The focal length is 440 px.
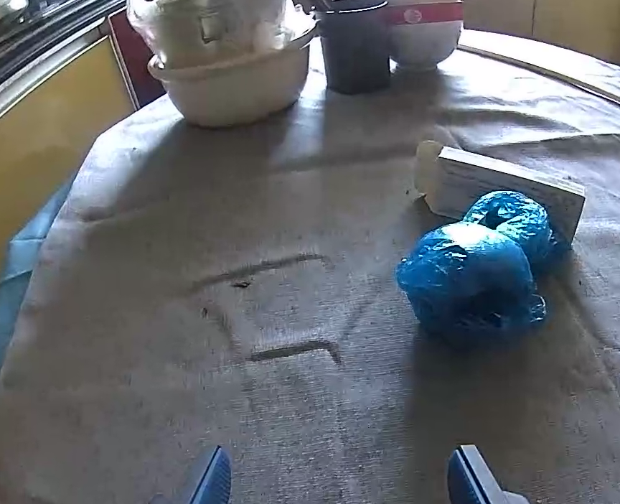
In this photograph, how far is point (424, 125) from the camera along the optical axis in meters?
0.41

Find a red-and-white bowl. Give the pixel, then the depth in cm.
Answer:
(422, 28), 45.1 cm

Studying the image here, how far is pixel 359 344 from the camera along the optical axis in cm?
24.2

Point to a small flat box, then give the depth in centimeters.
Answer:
(515, 184), 26.6 centimeters

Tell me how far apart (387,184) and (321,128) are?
0.382 ft

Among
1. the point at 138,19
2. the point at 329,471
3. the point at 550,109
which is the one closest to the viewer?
the point at 329,471

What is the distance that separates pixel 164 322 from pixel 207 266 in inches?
2.01

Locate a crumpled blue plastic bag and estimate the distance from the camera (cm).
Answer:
(481, 271), 19.2 cm

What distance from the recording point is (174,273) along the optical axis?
30.5 centimetres

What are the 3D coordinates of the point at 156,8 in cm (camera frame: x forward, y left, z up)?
(37.6, 15.4, 25.2)

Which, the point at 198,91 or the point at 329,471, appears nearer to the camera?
the point at 329,471

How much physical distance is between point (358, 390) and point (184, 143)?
33.7 cm

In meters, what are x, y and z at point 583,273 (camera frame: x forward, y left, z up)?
(0.257, -0.183, -0.007)

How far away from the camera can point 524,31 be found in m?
1.27

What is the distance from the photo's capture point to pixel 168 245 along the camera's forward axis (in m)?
0.33

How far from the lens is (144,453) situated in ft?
0.69

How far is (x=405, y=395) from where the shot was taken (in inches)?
8.46

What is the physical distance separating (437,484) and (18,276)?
0.37 meters

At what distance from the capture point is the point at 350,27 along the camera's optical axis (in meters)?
0.44
